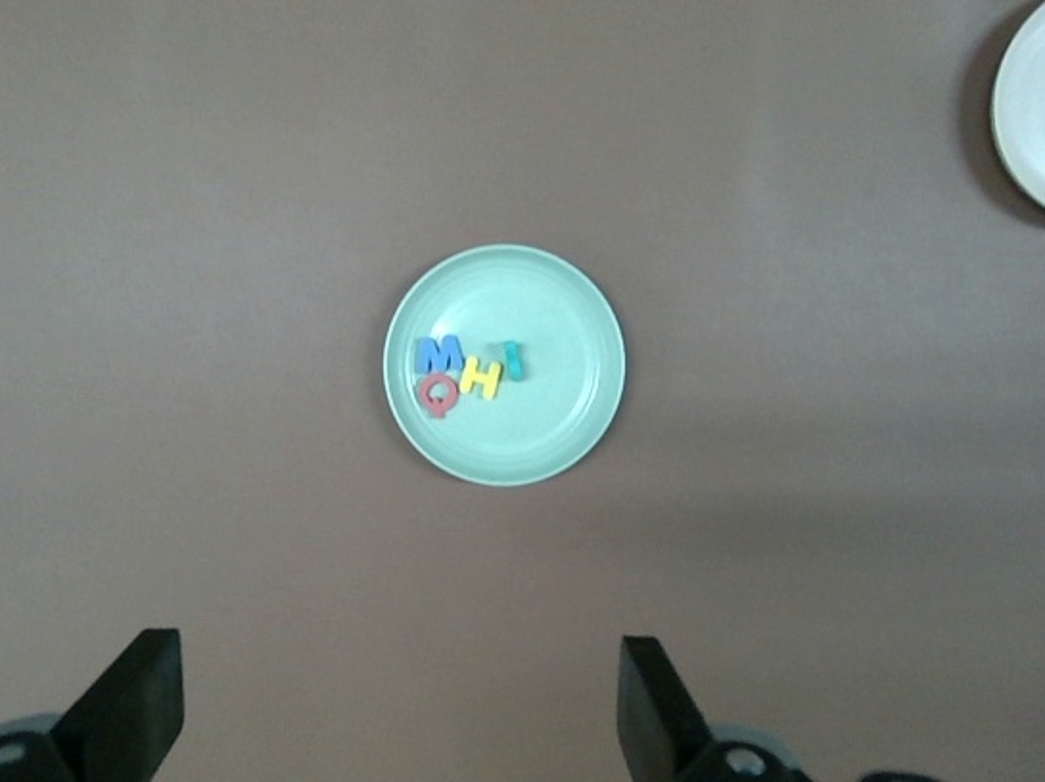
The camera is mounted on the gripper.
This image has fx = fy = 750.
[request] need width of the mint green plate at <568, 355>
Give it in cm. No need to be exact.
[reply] 20 cm wide.
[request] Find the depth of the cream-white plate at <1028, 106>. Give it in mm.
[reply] It's 612 mm away.
